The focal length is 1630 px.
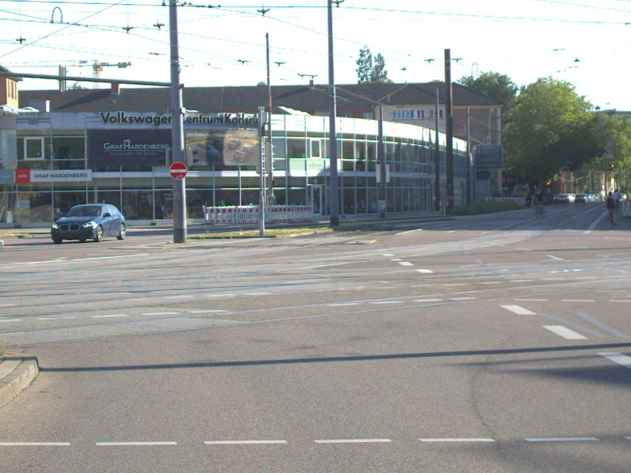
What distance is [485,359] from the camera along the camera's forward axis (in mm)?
16277

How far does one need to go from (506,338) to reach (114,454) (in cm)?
902

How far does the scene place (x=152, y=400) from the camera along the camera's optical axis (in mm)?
12790

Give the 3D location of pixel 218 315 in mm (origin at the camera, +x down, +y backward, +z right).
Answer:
(1030, -21495, -1271)

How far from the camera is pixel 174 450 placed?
404 inches

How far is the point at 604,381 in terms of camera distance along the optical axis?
1455 centimetres

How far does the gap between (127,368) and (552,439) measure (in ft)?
16.7

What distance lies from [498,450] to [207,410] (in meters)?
2.69

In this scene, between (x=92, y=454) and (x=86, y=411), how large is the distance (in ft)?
6.67

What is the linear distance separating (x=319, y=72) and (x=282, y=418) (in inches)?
1740

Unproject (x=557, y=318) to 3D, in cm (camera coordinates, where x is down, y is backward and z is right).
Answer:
(103, -2063, 303)

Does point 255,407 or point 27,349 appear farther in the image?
point 27,349

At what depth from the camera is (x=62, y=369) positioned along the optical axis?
14.7 meters

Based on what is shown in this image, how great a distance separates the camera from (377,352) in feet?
55.3

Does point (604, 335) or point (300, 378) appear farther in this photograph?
point (604, 335)

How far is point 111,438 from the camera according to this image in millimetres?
10792

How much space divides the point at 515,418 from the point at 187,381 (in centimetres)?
344

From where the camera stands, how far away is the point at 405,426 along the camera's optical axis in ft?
37.8

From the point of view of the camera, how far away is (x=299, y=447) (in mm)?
10504

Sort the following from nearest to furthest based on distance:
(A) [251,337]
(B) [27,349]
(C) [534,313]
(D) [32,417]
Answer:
(D) [32,417]
(B) [27,349]
(A) [251,337]
(C) [534,313]

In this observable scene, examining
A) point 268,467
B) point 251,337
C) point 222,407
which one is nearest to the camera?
point 268,467

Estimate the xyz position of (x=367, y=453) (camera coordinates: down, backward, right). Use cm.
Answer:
(135, -1028, 32)

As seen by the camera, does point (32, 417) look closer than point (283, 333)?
Yes
